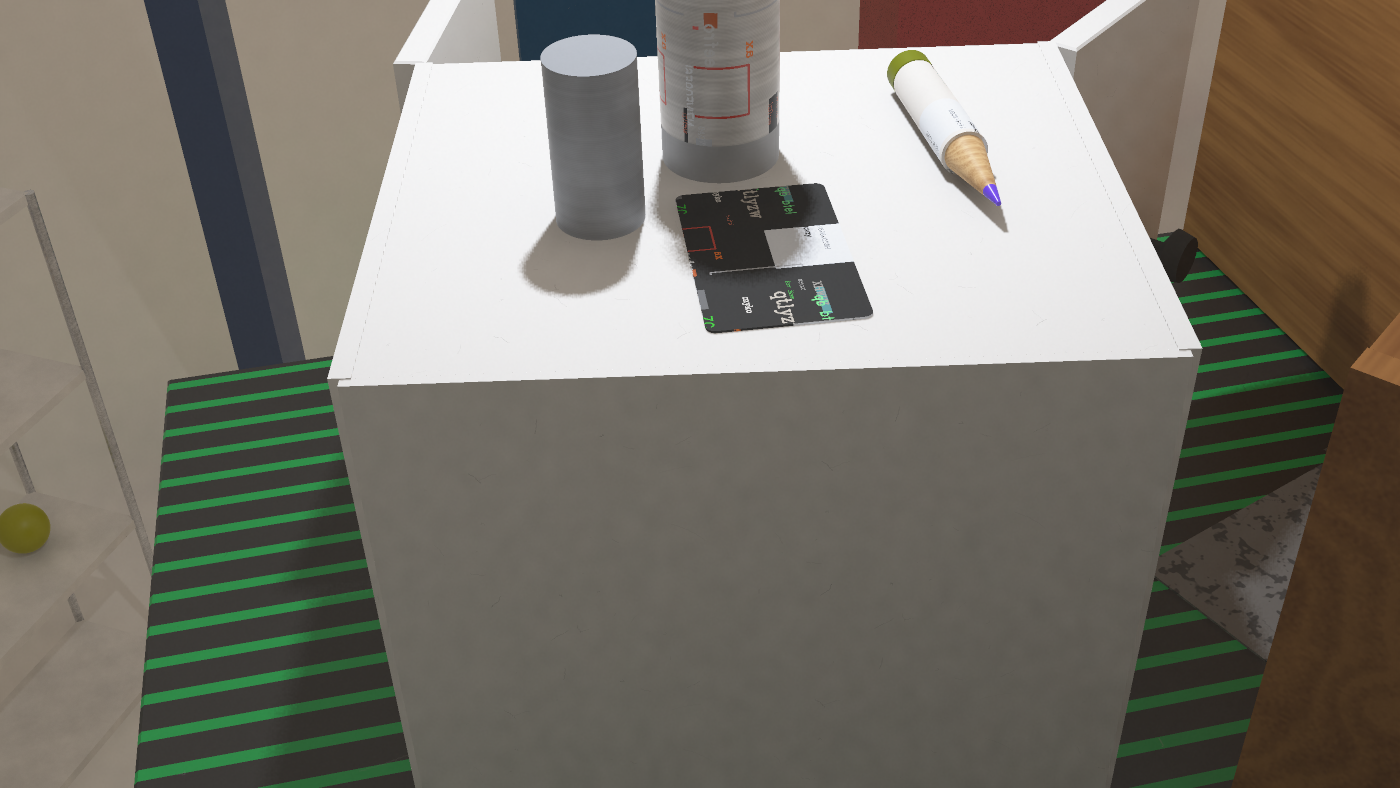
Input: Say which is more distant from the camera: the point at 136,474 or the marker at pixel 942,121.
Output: The point at 136,474.
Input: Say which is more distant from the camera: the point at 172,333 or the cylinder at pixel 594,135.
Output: The point at 172,333.
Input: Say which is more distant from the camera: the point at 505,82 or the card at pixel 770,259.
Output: The point at 505,82.
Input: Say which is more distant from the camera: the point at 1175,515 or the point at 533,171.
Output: The point at 1175,515.
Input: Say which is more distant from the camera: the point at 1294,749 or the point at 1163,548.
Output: The point at 1163,548.
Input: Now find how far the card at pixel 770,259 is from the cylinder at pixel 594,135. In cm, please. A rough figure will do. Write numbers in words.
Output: Seven centimetres.
